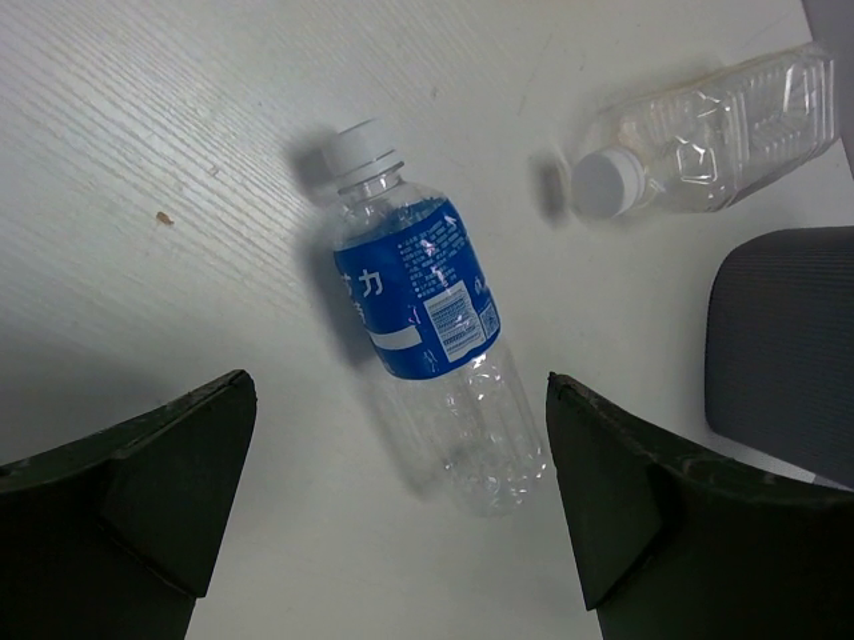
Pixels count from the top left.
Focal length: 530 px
Prompt: If the arm picks up the bottle near (407, 266) and sets it down on the white cap near (609, 179), is its sideways motion in the image rightward?
A. no
B. yes
Response: B

Prompt: Would a gripper entering from the right border of the photo reach the white cap near (609, 179) sooner than one entering from the left border?
A. yes
B. no
Response: A

